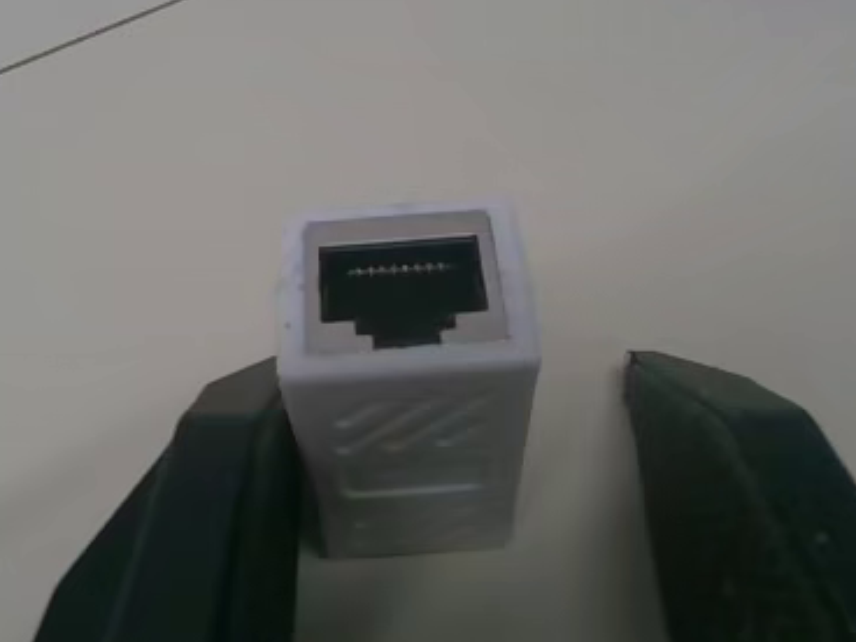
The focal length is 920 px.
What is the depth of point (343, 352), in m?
0.075
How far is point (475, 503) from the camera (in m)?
0.087
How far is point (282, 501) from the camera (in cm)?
8.7
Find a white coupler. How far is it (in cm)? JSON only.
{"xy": [408, 373], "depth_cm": 7.4}
